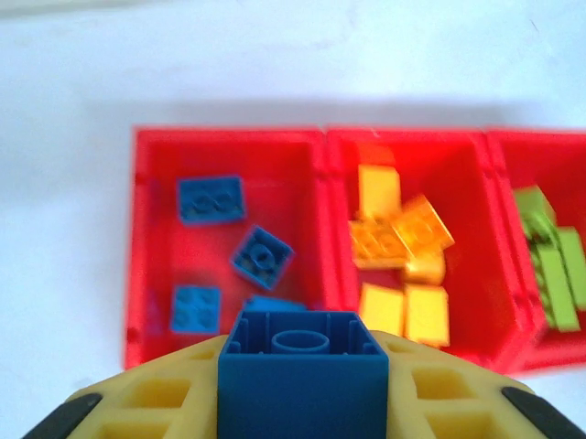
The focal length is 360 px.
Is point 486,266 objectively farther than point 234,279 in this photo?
No

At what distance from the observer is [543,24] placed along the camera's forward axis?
41.4cm

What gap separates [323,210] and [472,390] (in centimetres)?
16.9

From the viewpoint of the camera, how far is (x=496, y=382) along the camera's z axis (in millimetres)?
65

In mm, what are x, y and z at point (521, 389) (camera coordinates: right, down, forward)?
(41, 31, 64)

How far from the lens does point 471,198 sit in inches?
10.29

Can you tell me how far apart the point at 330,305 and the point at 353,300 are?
0.57 inches

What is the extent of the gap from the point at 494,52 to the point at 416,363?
0.429m

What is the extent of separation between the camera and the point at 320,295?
22.3 centimetres

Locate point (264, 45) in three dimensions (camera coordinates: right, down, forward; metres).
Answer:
(-0.028, -0.167, 0.345)

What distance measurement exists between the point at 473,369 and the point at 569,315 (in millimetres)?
281

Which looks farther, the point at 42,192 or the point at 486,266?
the point at 42,192

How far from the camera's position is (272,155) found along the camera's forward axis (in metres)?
0.257

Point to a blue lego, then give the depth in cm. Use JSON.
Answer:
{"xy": [302, 374], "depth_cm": 6.9}

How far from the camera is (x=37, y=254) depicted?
26.5 cm

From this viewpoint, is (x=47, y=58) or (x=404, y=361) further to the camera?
(x=47, y=58)

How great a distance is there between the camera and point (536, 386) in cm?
29.8

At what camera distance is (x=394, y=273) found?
298mm
